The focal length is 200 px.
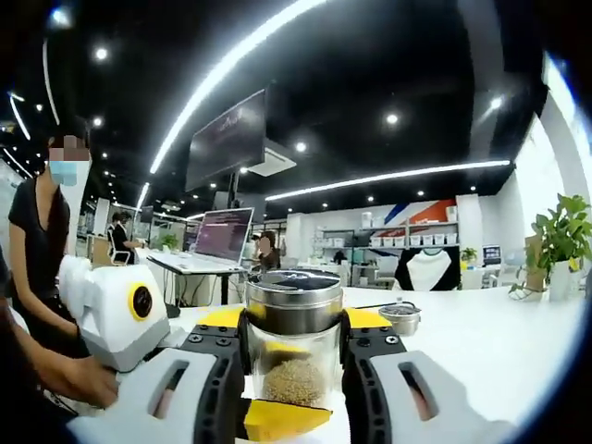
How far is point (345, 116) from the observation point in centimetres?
257.3

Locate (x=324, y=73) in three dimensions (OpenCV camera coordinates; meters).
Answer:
(0.360, -1.798, 1.840)

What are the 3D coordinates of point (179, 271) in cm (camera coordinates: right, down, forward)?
(-33.9, 14.7, 49.3)

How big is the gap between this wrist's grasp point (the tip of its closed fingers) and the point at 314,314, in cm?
4.7

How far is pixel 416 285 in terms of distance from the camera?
98.3 centimetres

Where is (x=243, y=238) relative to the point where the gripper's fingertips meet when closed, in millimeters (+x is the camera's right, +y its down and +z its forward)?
(-205, 7, 601)

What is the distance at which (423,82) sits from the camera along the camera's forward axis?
62.06 inches

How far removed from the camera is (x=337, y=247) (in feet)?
18.691

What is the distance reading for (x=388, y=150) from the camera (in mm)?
3263

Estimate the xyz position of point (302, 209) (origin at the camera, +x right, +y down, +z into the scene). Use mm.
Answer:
(277, -410, 6394)

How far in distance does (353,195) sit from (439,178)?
103.86 inches

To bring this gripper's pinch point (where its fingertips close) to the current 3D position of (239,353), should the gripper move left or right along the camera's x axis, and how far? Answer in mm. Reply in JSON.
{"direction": "left", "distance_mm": 33}

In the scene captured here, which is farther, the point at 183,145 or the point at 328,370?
the point at 183,145

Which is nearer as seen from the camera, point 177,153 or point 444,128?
point 444,128

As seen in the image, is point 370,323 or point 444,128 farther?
point 444,128

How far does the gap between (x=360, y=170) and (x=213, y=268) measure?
4208 mm

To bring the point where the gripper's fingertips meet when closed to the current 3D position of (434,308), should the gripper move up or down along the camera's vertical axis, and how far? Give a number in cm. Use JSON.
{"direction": "down", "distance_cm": 26.0}

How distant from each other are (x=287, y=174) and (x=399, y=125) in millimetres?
2839

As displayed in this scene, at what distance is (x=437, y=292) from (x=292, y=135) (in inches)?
123.96

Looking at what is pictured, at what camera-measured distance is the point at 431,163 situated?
3382 mm

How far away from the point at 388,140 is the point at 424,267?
2763 mm

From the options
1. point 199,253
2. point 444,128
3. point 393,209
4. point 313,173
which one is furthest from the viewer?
point 393,209

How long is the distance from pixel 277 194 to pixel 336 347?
5.324m

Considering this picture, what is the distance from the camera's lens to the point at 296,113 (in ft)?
8.566

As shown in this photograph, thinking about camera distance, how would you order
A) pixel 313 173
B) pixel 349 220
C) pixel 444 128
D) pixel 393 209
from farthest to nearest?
pixel 349 220 > pixel 393 209 > pixel 313 173 > pixel 444 128

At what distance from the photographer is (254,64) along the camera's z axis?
5.627 ft

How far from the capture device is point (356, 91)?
2046 millimetres
